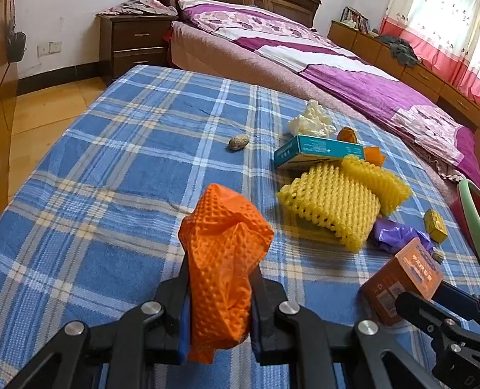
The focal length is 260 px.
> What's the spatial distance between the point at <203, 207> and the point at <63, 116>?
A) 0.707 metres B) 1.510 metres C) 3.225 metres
B) 1.510 metres
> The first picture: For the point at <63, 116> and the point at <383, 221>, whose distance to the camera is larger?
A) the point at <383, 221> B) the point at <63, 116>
B) the point at <63, 116>
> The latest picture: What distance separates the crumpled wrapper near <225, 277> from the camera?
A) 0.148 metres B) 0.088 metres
B) 0.088 metres
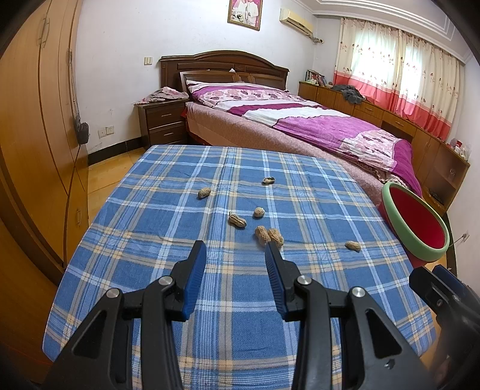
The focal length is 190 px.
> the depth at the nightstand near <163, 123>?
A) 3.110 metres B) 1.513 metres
B) 1.513 metres
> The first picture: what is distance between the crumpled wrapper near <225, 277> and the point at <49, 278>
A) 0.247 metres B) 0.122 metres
B) 0.122 metres
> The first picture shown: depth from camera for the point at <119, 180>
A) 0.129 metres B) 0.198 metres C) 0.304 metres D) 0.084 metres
B) 0.198 metres
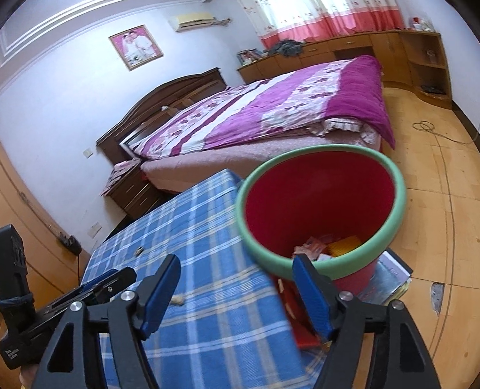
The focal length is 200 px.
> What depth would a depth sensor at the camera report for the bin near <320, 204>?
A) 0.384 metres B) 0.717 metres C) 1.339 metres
A) 0.384 metres
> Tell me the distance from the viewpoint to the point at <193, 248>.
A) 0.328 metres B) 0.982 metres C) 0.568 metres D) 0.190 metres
A) 0.328 metres
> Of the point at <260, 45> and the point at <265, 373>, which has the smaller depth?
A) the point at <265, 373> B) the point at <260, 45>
A) the point at <265, 373>
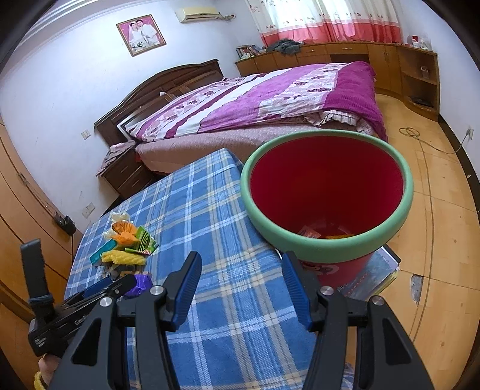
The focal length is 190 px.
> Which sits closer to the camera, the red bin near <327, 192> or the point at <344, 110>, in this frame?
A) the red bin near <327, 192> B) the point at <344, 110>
A) the red bin near <327, 192>
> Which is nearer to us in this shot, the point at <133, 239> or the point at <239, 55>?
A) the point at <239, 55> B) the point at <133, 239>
B) the point at <133, 239>
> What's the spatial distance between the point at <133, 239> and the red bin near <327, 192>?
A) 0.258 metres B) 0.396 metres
B) 0.396 metres
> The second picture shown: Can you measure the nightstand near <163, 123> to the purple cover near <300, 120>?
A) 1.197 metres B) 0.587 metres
A) 1.197 metres
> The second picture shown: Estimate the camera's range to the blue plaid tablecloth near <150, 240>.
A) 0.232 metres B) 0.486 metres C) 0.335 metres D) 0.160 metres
A) 0.232 metres
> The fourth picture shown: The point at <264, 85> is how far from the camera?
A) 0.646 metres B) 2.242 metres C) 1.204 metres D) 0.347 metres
C) 1.204 metres
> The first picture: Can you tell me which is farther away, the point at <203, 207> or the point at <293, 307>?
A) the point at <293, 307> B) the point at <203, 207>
B) the point at <203, 207>
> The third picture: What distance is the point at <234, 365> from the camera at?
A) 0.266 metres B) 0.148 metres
B) 0.148 metres
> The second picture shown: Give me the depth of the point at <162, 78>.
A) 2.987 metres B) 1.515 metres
B) 1.515 metres
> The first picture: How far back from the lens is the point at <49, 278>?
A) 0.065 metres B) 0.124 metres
B) 0.124 metres
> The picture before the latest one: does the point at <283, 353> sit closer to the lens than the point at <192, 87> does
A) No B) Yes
B) Yes
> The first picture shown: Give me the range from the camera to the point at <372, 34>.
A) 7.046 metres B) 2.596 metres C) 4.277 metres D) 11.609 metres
B) 2.596 metres
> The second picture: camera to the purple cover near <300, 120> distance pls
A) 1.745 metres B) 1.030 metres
B) 1.030 metres
